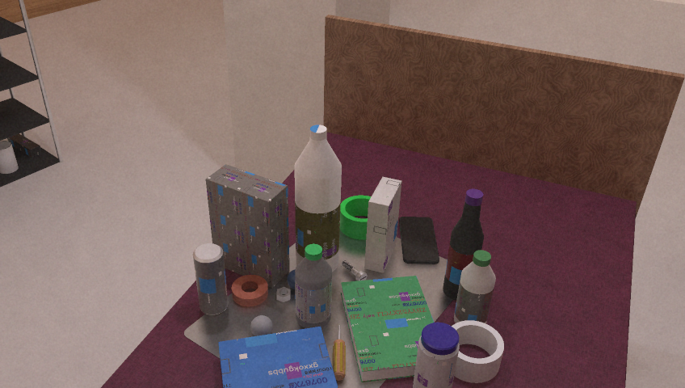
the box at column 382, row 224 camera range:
4.1 feet.
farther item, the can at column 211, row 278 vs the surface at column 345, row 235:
The surface at column 345, row 235.
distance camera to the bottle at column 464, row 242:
3.9 feet.
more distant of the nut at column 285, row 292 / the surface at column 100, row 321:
The surface at column 100, row 321.
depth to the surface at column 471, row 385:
3.6 feet.
